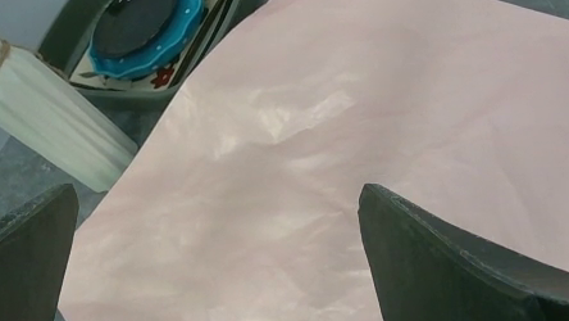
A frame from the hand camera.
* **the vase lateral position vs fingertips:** Left: 21 centimetres.
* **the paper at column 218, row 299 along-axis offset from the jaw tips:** 11 centimetres.
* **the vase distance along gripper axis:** 27 centimetres.
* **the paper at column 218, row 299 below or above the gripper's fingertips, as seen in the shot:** Below.
